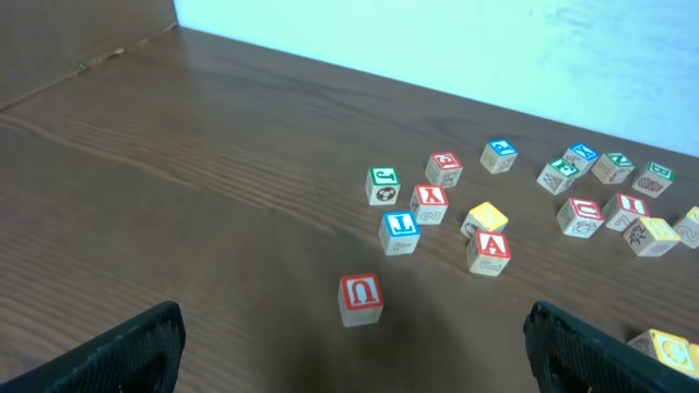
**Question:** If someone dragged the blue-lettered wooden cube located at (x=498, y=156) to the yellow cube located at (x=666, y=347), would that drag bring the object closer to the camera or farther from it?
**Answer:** closer

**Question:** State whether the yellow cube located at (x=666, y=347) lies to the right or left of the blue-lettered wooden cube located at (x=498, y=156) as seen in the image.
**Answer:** right

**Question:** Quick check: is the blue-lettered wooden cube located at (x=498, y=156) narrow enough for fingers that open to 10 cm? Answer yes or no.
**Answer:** Yes

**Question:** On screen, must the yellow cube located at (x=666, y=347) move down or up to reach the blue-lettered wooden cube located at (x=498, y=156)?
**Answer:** up

